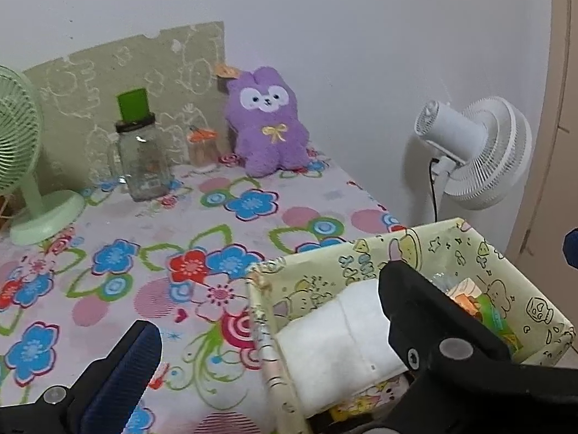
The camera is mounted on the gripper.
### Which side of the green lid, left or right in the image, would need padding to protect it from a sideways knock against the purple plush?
Right

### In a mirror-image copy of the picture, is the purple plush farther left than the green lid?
Yes

